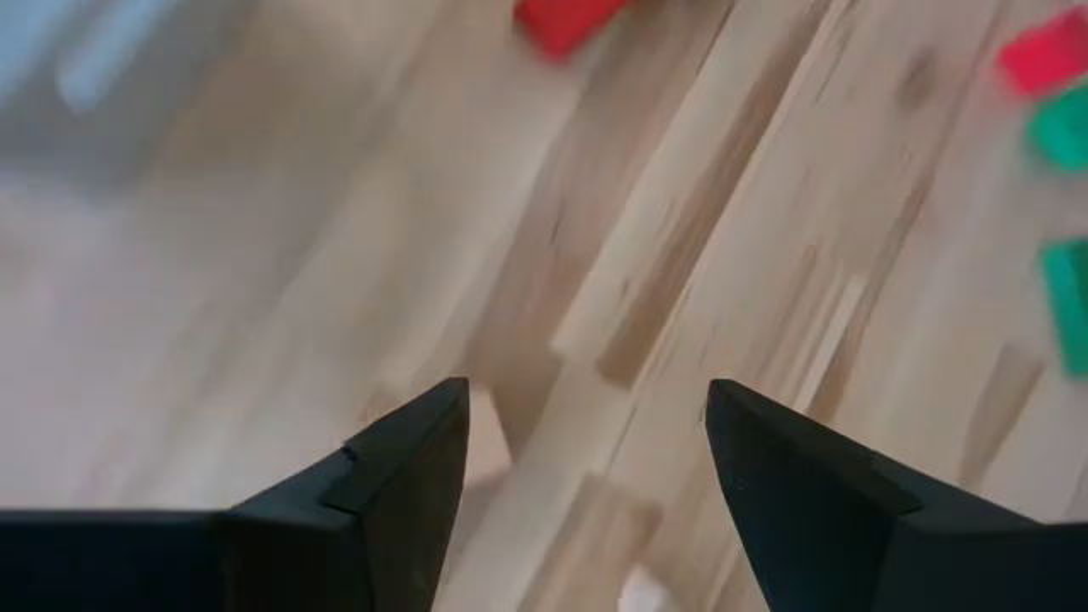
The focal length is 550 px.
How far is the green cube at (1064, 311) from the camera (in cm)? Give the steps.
True size ≈ 7.1 cm
Edge pixels: (1064, 242), (1064, 366)
Size in pixels = 366 - 242 = 124 px
Distance from the camera = focal length × true size / size in pixels = 550 × 7.1 / 124 = 31.5 cm
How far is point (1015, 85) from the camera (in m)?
0.310
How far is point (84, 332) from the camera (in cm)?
20.9
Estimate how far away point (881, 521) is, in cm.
6.1
